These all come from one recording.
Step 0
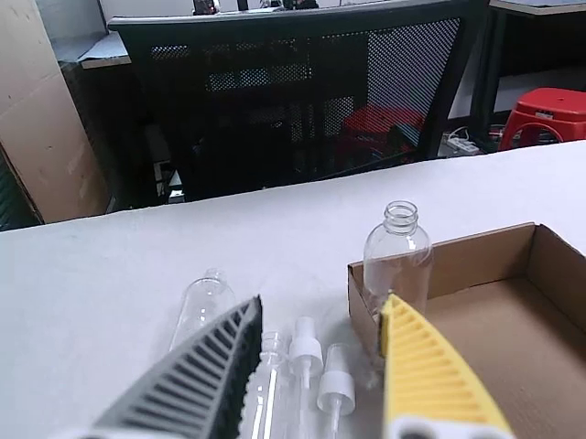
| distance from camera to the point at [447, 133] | 2.29 m |
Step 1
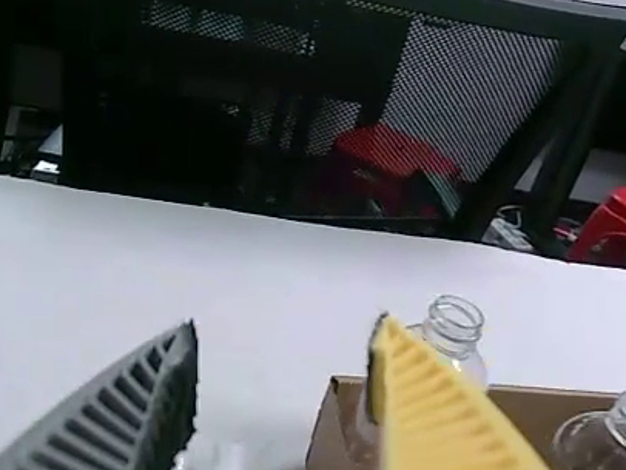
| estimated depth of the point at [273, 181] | 0.67 m |
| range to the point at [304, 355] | 0.38 m |
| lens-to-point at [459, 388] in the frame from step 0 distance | 0.09 m |
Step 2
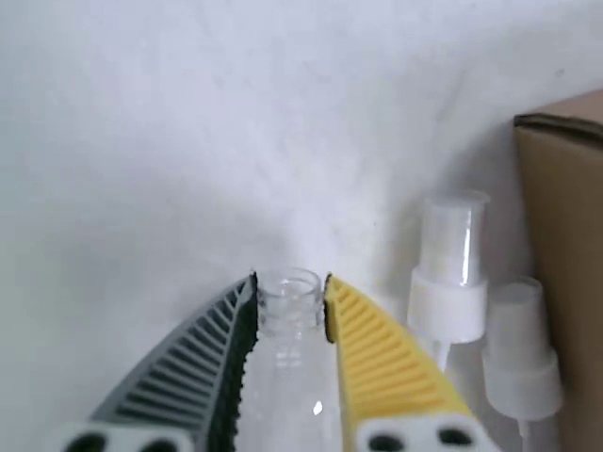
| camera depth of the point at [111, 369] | 0.17 m |
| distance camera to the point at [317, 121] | 0.14 m |
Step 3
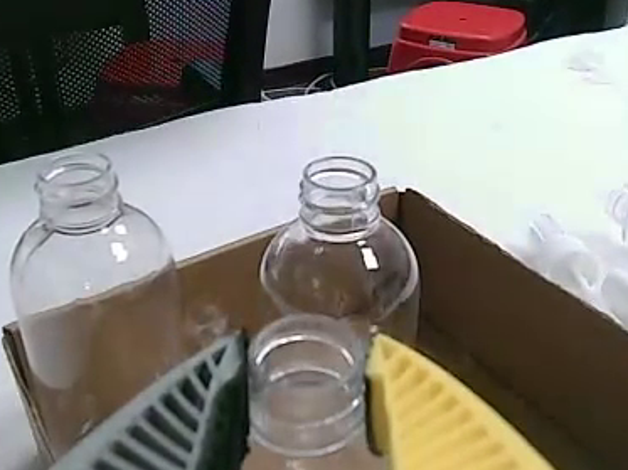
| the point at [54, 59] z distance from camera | 0.56 m |
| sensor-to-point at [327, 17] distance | 2.39 m |
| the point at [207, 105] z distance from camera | 0.68 m |
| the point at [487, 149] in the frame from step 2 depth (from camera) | 0.14 m |
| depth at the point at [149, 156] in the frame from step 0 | 1.91 m |
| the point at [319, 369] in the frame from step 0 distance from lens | 0.27 m |
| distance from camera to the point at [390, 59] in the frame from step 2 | 0.13 m |
